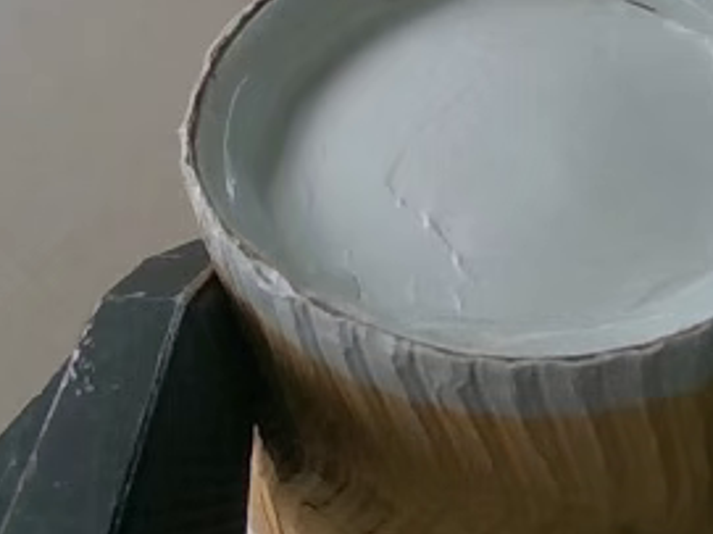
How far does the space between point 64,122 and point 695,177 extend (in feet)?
0.452

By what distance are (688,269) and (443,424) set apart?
22 mm

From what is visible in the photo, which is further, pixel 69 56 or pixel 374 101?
pixel 69 56

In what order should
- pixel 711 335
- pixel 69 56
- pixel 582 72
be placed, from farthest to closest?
pixel 69 56 → pixel 582 72 → pixel 711 335

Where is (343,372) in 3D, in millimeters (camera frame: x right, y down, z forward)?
(-1, 8, 77)

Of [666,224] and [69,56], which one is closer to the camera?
[666,224]

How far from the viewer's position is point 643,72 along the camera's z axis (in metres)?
0.091

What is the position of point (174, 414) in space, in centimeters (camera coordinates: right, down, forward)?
(-1.3, 1.0, 7.5)

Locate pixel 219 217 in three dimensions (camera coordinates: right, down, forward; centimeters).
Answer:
(-1.1, -0.4, 8.3)

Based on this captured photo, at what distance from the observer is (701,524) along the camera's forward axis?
8.2cm

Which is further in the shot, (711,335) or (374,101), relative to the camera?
(374,101)

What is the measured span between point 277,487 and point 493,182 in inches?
1.36

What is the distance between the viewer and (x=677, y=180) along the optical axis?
0.272 ft

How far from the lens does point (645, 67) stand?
0.092m

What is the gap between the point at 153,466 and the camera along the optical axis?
0.227ft

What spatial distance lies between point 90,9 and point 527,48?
0.146 m

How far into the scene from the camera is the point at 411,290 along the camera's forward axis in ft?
0.257

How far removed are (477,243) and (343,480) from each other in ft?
0.072

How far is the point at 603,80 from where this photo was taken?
3.59 inches

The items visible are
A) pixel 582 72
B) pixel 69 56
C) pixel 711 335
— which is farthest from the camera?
pixel 69 56

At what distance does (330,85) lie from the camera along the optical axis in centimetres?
9.6

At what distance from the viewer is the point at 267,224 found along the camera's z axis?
85mm

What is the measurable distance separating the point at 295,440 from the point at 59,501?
0.086 ft
